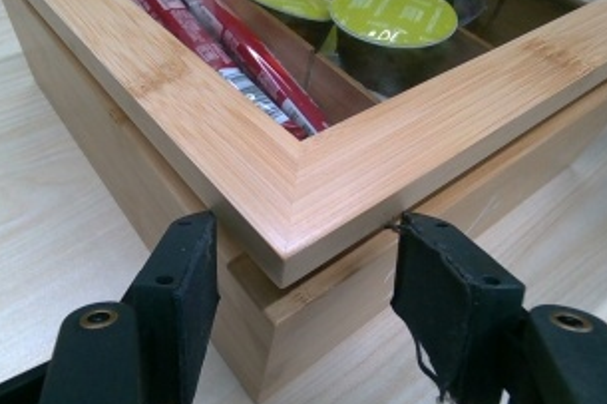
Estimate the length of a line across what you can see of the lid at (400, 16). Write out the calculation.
Actual size ≈ 5.1 cm
Endpoints: (333, 16), (456, 16)
Size in pixels = 456 − 333 = 123 px
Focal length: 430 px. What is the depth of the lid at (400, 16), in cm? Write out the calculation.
Distance from the camera = focal length × actual size / size in pixels = 430 × 5.1 / 123 = 17.8 cm
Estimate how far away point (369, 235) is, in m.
0.103
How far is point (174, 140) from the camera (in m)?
0.097
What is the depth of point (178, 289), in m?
0.070
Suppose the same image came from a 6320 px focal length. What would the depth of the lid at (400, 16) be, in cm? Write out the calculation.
Distance from the camera = focal length × actual size / size in pixels = 6320 × 5.1 / 123 = 262.0 cm
